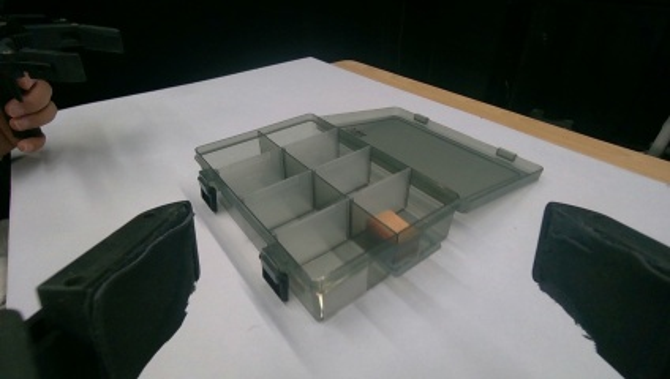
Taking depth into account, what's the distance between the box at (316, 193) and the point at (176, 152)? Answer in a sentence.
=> The distance of the box at (316, 193) from the point at (176, 152) is about 204 mm.
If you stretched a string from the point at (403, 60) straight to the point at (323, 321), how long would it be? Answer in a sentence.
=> Measured point to point, the point at (403, 60) and the point at (323, 321) are 1528 mm apart.
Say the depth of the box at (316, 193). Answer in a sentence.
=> The camera is separated from the box at (316, 193) by 283 mm.
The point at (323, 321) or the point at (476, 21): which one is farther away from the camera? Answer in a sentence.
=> Of the pair the point at (323, 321) and the point at (476, 21), the one farther out is the point at (476, 21).
